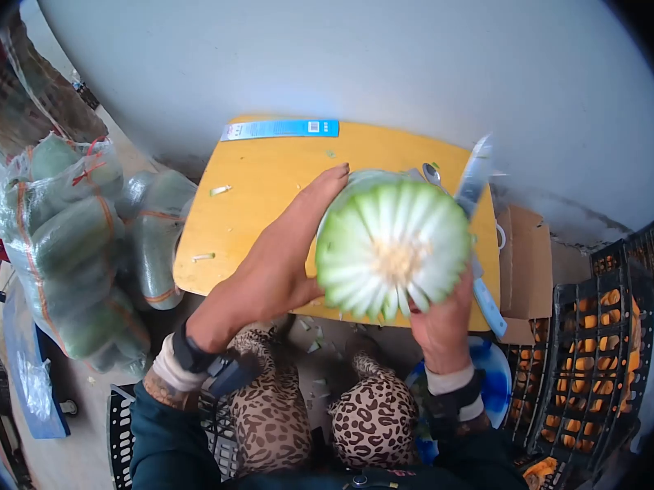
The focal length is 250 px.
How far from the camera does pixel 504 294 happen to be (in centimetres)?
45.3

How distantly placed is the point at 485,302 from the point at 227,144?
578 millimetres

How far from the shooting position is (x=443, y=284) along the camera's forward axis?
182 mm

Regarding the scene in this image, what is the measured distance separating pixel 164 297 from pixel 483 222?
0.698 metres

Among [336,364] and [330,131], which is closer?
[330,131]

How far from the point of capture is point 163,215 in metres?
0.476

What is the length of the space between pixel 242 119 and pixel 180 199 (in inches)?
9.49

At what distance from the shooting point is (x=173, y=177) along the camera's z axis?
0.551 meters

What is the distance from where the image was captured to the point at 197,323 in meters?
0.210

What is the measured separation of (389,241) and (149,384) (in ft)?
0.955

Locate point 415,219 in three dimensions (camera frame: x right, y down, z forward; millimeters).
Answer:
(58, -17, 158)

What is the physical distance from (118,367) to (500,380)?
1098 millimetres

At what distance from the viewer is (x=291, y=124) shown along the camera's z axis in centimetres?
48.0

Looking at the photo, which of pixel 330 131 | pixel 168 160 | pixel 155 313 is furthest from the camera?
pixel 168 160

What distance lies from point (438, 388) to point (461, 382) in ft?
0.093

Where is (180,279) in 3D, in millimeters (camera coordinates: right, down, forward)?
(-252, 58, 377)

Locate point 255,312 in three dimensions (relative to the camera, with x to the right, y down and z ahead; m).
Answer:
(-0.061, 0.057, 0.202)

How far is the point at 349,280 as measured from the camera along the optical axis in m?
0.177

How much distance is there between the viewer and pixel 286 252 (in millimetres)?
186

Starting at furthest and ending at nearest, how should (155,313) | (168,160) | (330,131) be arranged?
1. (168,160)
2. (155,313)
3. (330,131)

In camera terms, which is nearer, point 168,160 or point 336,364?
point 336,364

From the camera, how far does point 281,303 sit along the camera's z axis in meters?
0.203
